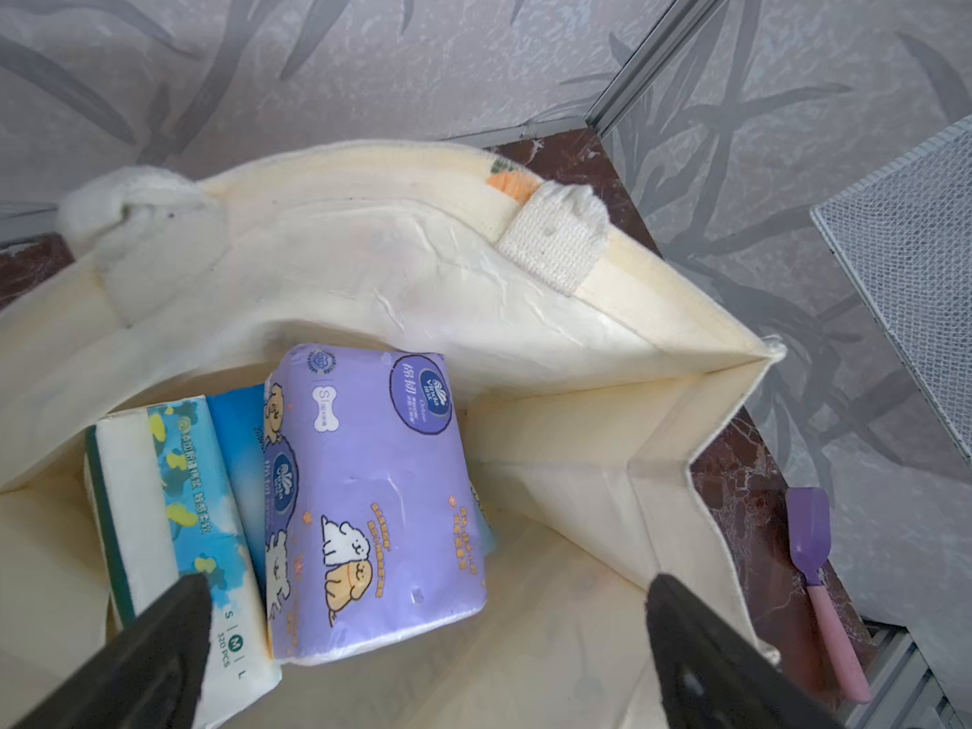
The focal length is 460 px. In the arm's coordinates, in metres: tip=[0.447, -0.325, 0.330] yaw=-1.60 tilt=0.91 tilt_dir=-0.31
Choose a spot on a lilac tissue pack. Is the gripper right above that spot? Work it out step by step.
Lilac tissue pack: pixel (375, 572)
Going straight down, the gripper lands at: (345, 573)
Offset right in the image ≈ 0.014 m
Offset up in the image ≈ 0.000 m
Image right, in the arm's axes = (cos(yaw), sin(yaw)) = (cos(-1.60), sin(-1.60)) = (-0.029, -1.000)
Image up, in the arm's axes = (-sin(yaw), cos(yaw)) = (1.000, -0.029)
Move = offset right × image right + offset up × image up = 0.014 × (-0.029, -1.000) + 0.000 × (1.000, -0.029) = (0.000, -0.014) m
Goal = tip + move = (0.447, -0.325) + (0.000, -0.014) = (0.447, -0.339) m
Distance to move = √(0.000² + (-0.014)²) = 0.014 m
Lined up (within 0.02 m)? 0.014 < 0.02, so yes
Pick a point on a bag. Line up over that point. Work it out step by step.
Bag: pixel (389, 246)
Going straight down, the gripper lands at: (345, 573)
Offset right in the image ≈ 0.005 m
Offset up in the image ≈ 0.130 m
Image right, in the arm's axes = (cos(yaw), sin(yaw)) = (cos(-1.60), sin(-1.60)) = (-0.029, -1.000)
Image up, in the arm's axes = (-sin(yaw), cos(yaw)) = (1.000, -0.029)
Move = offset right × image right + offset up × image up = 0.005 × (-0.029, -1.000) + 0.130 × (1.000, -0.029) = (0.130, -0.009) m
Goal = tip + move = (0.447, -0.325) + (0.130, -0.009) = (0.577, -0.334) m
Distance to move = √(0.130² + (-0.009)²) = 0.130 m
Already lined up (within 0.02 m)? 0.130 ≥ 0.02, so no
